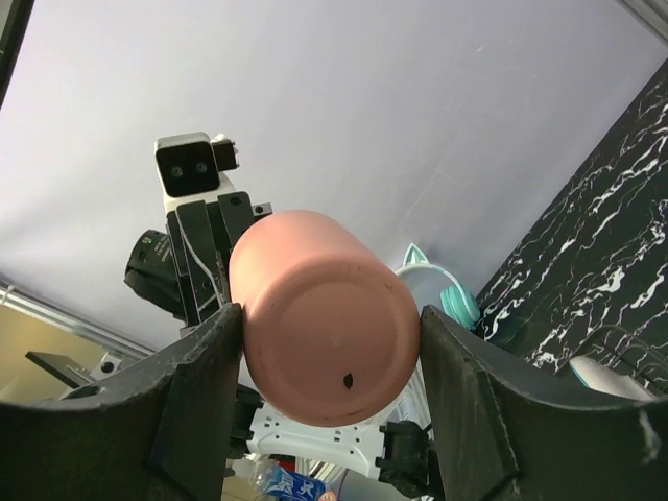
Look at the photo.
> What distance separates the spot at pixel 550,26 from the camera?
From the lens, the spot at pixel 550,26 is about 26.3 inches away.
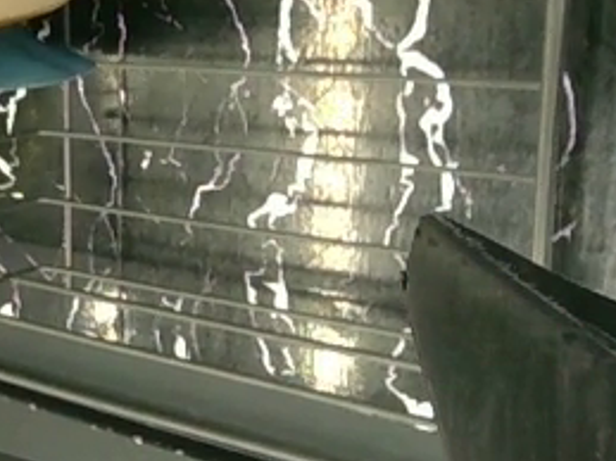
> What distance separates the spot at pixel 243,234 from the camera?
From the lens, the spot at pixel 243,234 is about 15.2 inches away.
